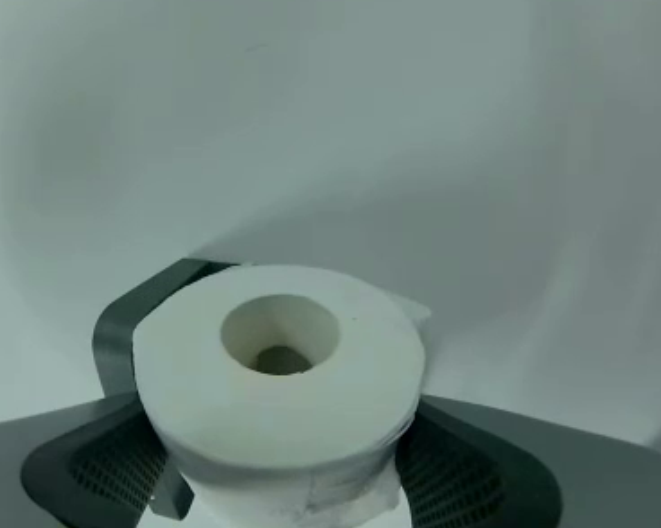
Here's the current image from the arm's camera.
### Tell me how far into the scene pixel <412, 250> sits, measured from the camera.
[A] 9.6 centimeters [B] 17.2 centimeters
[B] 17.2 centimeters

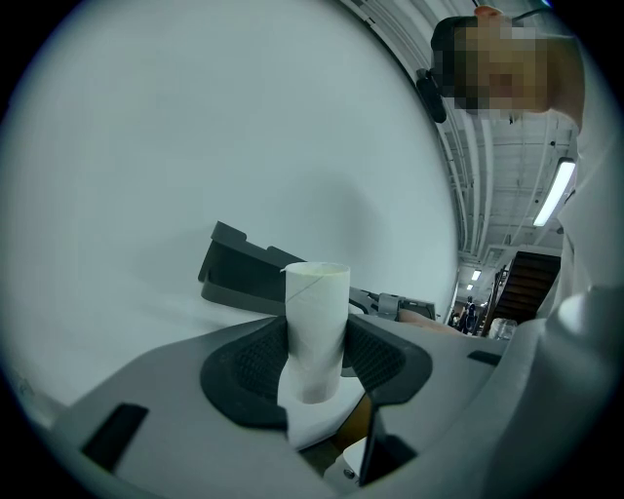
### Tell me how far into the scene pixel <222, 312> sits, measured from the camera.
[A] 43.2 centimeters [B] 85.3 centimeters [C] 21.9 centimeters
[C] 21.9 centimeters

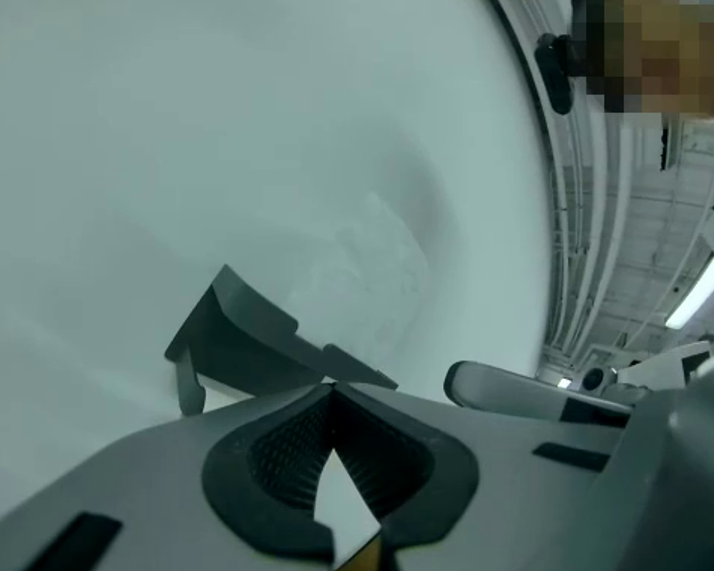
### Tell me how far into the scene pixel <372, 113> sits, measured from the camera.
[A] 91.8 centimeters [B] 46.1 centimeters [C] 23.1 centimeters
[C] 23.1 centimeters

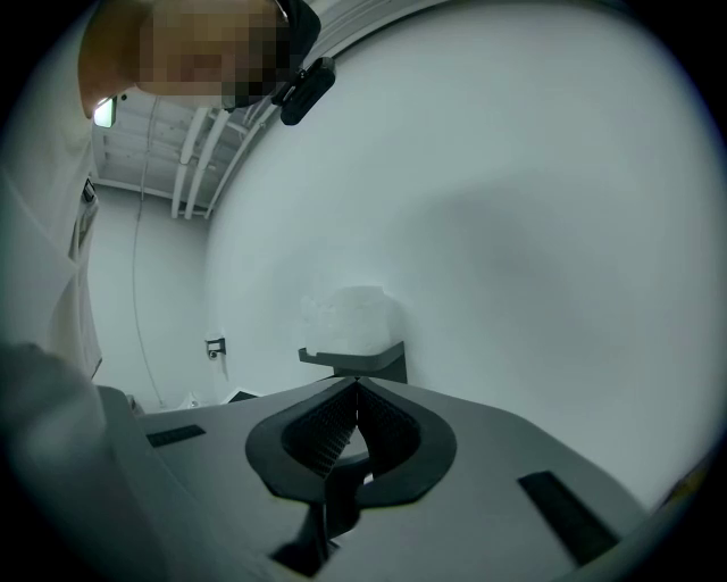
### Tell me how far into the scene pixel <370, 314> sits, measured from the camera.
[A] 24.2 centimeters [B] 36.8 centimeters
[A] 24.2 centimeters

